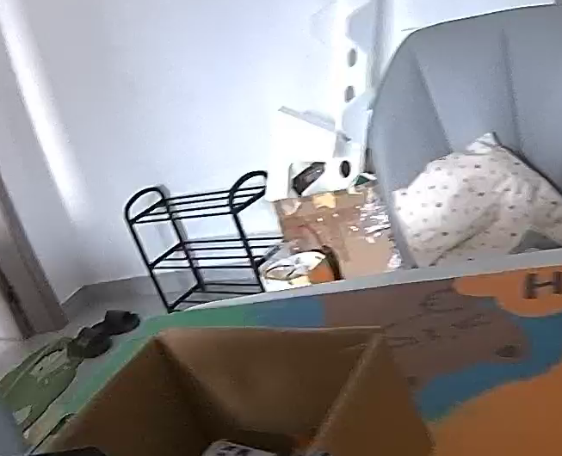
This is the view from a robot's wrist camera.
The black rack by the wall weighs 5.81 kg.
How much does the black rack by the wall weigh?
The black rack weighs 5.81 kg.
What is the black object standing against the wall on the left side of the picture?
It is a black metal rack with several shelves.
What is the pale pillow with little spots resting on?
The grey chair
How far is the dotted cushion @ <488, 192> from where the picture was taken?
Close to 96 cm.
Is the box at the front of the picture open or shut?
Open
